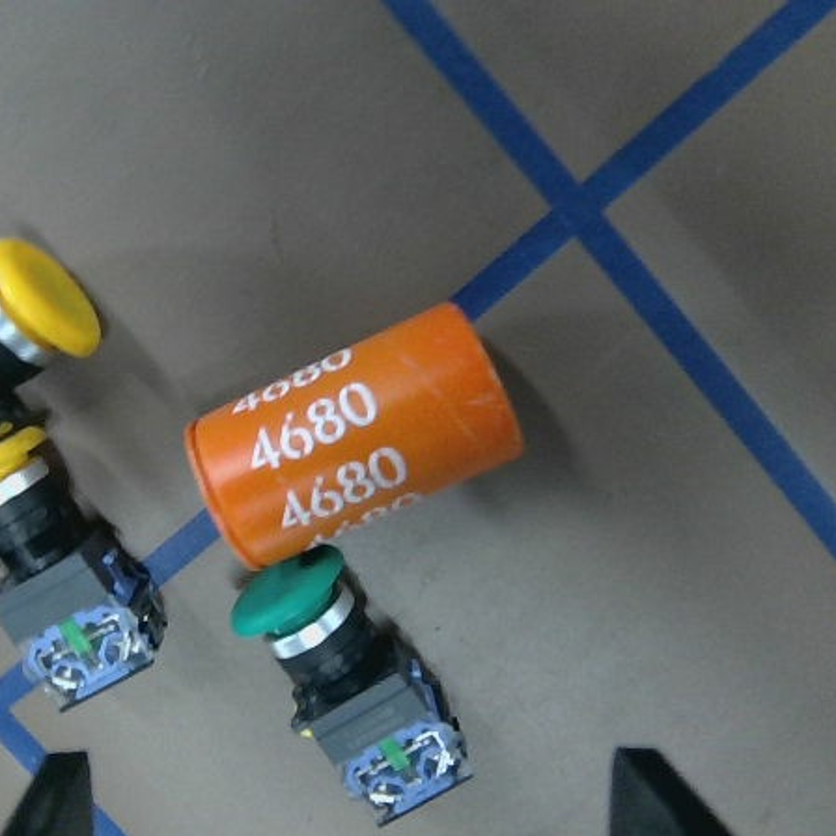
The span of the orange cylinder at <402, 415> along its longest direction is 3.1 inches.
Width-wise, the orange cylinder at <402, 415> comes in at 1.7 inches.
The estimated depth of the green-capped button at <290, 592> from the camera is 9.4 inches.
